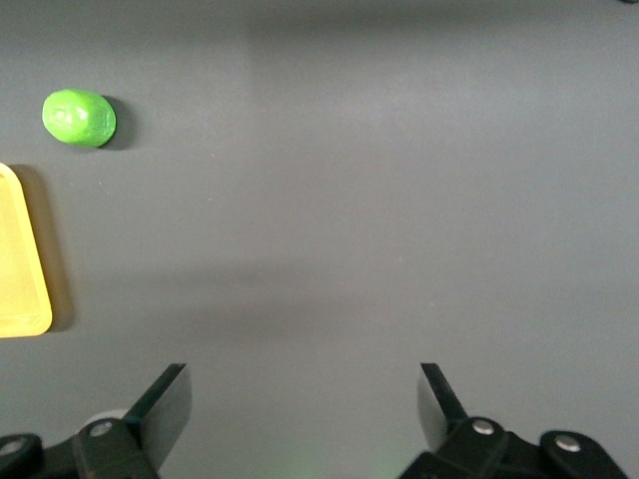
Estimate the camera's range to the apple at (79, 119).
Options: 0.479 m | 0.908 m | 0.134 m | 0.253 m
0.479 m
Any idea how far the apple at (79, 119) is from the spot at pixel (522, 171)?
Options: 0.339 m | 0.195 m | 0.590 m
0.590 m
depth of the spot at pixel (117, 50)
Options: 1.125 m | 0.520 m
0.520 m
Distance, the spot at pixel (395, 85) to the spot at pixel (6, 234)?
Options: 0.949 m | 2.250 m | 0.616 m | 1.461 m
0.616 m
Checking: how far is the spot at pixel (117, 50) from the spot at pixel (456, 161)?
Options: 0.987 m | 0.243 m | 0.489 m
0.489 m
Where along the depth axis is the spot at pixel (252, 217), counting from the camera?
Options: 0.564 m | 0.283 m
0.564 m
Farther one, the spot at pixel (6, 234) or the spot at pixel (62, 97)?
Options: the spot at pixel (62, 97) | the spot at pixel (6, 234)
the spot at pixel (6, 234)
